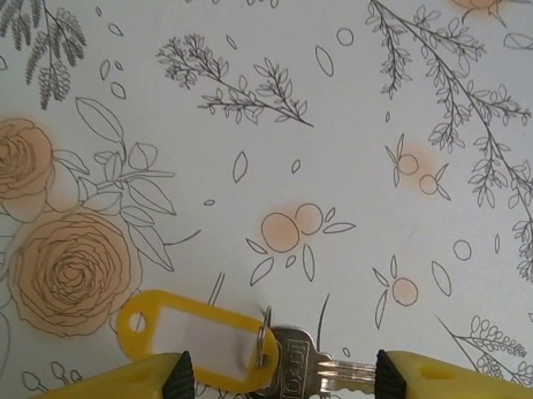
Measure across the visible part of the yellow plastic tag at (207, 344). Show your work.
Actual span ≈ 5.0 cm
Opposite edges: (118, 317), (276, 365)
Span in the image = sqrt((276 - 118)^2 + (365 - 317)^2) = 165 px
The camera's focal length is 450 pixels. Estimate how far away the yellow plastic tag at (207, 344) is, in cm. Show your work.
Depth = focal length * actual span / span in the image = 450 * 5.0 / 165 = 13.6 cm
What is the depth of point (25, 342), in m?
0.13
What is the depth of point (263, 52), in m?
0.15
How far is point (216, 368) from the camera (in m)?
0.13
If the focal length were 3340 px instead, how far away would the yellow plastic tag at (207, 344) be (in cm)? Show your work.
Depth = focal length * actual span / span in the image = 3340 * 5.0 / 165 = 101.2 cm
